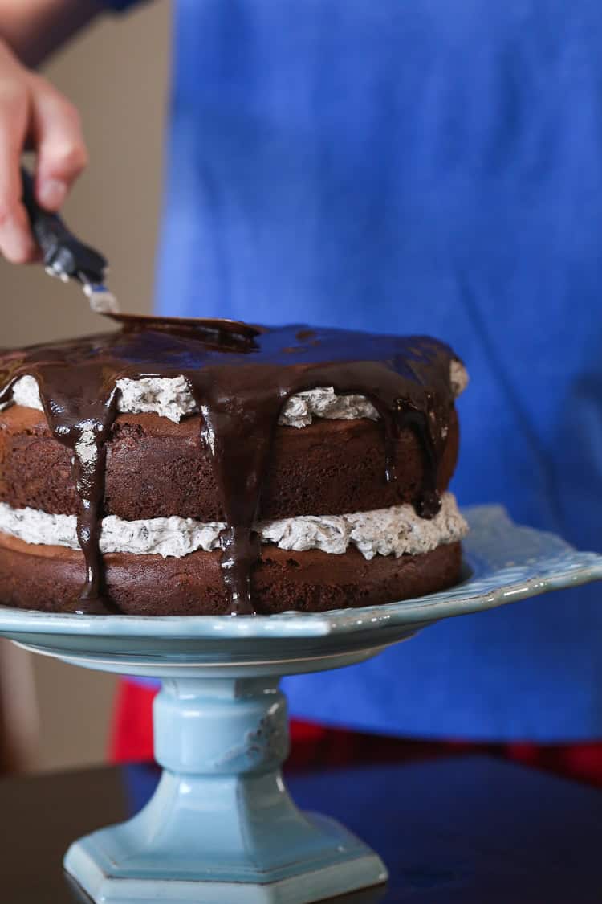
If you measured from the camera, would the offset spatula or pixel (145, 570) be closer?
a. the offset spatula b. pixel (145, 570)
b
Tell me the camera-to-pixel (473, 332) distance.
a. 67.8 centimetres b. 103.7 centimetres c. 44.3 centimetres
b
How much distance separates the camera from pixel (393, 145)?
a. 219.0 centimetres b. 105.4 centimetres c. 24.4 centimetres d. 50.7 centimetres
b
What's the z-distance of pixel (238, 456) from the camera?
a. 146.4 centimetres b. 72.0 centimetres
b
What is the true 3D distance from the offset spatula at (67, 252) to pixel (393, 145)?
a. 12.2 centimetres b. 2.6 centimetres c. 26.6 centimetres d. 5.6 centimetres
c
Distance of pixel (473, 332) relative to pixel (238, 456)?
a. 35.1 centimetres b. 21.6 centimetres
a
